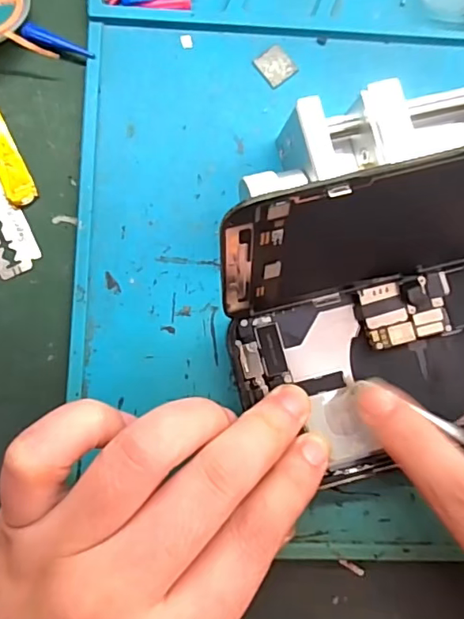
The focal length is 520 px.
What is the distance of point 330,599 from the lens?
204 millimetres

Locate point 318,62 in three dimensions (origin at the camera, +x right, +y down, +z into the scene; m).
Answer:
(0.036, -0.103, 0.215)

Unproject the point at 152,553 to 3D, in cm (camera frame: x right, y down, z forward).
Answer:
(-2.2, 6.6, 14.2)

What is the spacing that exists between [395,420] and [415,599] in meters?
0.078

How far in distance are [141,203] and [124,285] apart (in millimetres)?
34

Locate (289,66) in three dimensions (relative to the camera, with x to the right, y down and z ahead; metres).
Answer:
(0.024, -0.101, 0.213)

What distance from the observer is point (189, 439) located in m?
0.154

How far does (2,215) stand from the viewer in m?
0.194

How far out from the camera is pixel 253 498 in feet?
0.558

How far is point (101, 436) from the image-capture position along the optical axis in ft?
0.496

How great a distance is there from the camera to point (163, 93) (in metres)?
0.205

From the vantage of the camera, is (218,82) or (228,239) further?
(218,82)

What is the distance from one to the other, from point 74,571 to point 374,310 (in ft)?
0.448

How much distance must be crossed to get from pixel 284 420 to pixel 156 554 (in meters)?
0.063

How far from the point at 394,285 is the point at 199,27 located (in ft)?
0.430

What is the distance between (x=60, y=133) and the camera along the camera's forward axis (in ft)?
0.654

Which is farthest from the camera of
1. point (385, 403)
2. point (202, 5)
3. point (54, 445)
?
point (202, 5)

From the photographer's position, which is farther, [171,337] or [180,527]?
[171,337]

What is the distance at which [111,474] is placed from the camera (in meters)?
0.143

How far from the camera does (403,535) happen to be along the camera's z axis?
0.206 meters

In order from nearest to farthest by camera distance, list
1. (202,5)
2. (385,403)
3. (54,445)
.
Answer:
(54,445), (385,403), (202,5)

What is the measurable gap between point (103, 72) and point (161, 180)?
0.050m

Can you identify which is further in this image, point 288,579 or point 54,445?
point 288,579
